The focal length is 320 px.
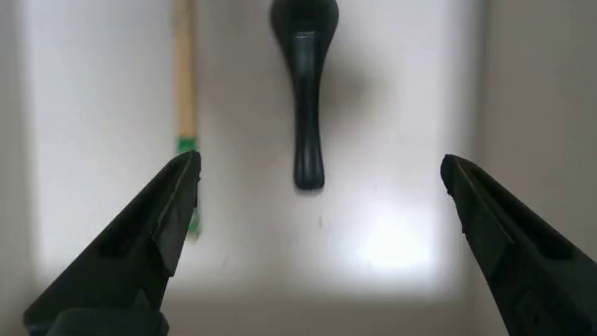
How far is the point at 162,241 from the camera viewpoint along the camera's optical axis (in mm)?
84

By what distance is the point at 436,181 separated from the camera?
0.232 meters

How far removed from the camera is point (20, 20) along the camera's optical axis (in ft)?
0.711

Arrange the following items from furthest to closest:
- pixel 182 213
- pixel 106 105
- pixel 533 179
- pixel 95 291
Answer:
1. pixel 106 105
2. pixel 533 179
3. pixel 182 213
4. pixel 95 291

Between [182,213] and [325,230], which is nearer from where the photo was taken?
[182,213]

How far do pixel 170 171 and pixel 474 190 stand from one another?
0.096m

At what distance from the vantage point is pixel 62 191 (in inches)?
9.24

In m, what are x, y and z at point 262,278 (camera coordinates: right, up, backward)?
(-0.027, -0.083, -0.237)

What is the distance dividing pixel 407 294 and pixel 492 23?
0.199 m

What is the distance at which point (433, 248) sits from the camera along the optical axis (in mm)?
235

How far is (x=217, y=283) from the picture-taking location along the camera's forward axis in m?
0.238

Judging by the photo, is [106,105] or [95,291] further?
[106,105]

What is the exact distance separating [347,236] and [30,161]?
0.771ft

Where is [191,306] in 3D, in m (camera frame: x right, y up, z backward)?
(-0.081, -0.105, -0.240)

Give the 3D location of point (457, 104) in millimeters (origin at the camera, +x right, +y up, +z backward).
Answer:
(116, 47, -230)

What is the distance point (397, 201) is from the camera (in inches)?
9.15

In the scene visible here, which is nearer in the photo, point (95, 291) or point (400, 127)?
point (95, 291)

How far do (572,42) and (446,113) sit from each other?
87 millimetres

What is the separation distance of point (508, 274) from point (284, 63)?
0.191 metres

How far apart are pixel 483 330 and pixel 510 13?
209 millimetres

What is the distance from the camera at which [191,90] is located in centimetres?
22.5

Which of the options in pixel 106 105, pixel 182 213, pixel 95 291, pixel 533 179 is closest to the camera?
pixel 95 291

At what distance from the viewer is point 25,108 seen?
22.3 cm
